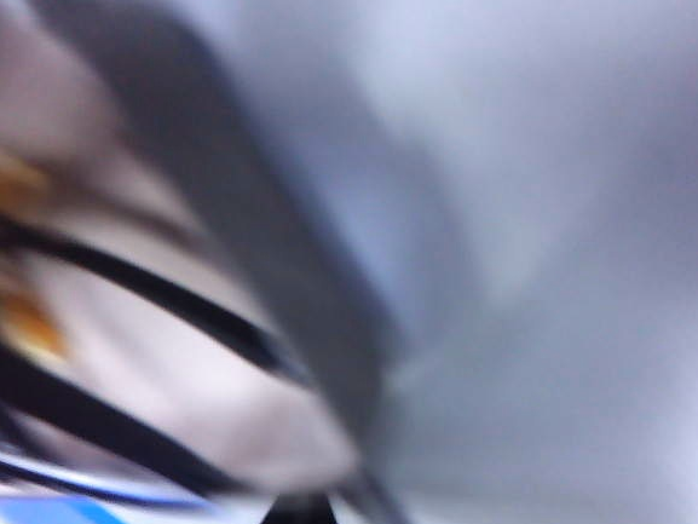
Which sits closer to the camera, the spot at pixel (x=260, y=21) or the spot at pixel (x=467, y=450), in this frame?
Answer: The spot at pixel (x=260, y=21)
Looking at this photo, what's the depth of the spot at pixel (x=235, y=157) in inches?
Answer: Roughly 2.8 inches
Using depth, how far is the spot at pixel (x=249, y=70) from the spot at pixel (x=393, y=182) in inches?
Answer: Roughly 0.9 inches
